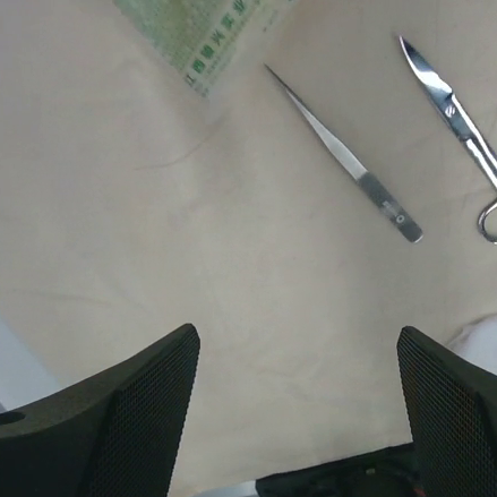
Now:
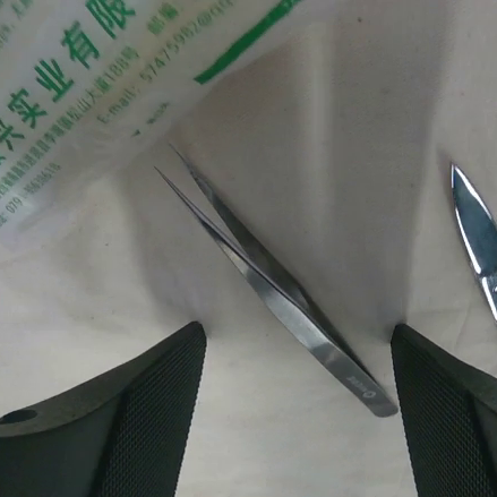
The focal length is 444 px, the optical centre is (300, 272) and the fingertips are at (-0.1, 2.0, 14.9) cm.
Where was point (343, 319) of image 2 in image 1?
[371, 156]
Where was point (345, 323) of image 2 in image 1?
[373, 158]
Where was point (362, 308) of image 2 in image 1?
[379, 144]
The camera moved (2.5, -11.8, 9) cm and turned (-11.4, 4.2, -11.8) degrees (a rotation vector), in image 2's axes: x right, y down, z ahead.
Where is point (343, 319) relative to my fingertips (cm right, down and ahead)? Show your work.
In image 1: (371, 156)
Lens distortion: small
Without the rotation = (371, 156) rotated by (11.4, -4.2, 11.8) degrees = (375, 73)
Parallax in y = 73 − 319 = -246 px
Pixels from centre = 73 − 272 = -199 px
Depth = (focal length × move down − pixels from centre × move ahead) / parallax = (444 × (-11.8) − (-199) × 9) / (-246) = (-5239.2 − (-1791)) / (-246) = -3448.2 / (-246) = 14.0 cm
Right of the camera = (x − centre x) × depth / focal length = (343 − 300) × 14.0 / 444 = 1.4 cm
Down from the camera = (y − centre y) × depth / focal length = (319 − 272) × 14.0 / 444 = 1.5 cm
From the fingertips = (right, down, depth) − fingertips = (1.4, 1.5, 14.0) − (-0.1, 2.0, 14.9) = (1.5, -0.5, -0.9) cm
Is that point where the fingertips would close? maybe
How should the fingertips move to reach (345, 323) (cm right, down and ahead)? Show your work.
In image 1: (373, 158)
Lens distortion: small
Without the rotation = (373, 158) rotated by (11.4, -4.2, 11.8) degrees = (376, 76)
Parallax in y = 76 − 323 = -247 px
Pixels from centre = 76 − 272 = -196 px
Depth = (focal length × move down − pixels from centre × move ahead) / parallax = (444 × (-11.8) − (-196) × 9) / (-247) = (-5239.2 − (-1764)) / (-247) = -3475.2 / (-247) = 14.1 cm
Right of the camera = (x − centre x) × depth / focal length = (345 − 300) × 14.1 / 444 = 1.4 cm
Down from the camera = (y − centre y) × depth / focal length = (323 − 272) × 14.1 / 444 = 1.6 cm
From the fingertips = (right, down, depth) − fingertips = (1.4, 1.6, 14.1) − (-0.1, 2.0, 14.9) = (1.5, -0.4, -0.8) cm
Is that point where the fingertips would close? yes
